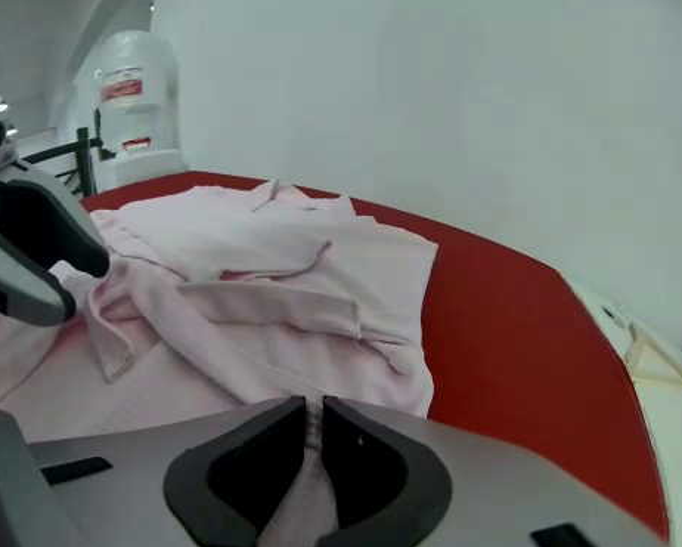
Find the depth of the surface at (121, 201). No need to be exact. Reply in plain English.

From the lens, the surface at (121, 201) is about 37 cm away.

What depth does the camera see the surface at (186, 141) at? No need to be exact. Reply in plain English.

The distance between the lens and the surface at (186, 141) is 68 cm.

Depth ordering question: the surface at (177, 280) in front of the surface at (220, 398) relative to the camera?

no

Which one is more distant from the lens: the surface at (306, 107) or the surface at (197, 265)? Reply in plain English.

Ranking the surface at (306, 107) and the surface at (197, 265) by depth, the farther comes out as the surface at (306, 107).

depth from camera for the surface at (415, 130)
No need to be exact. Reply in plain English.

Looking through the camera, the surface at (415, 130) is about 43 cm away.

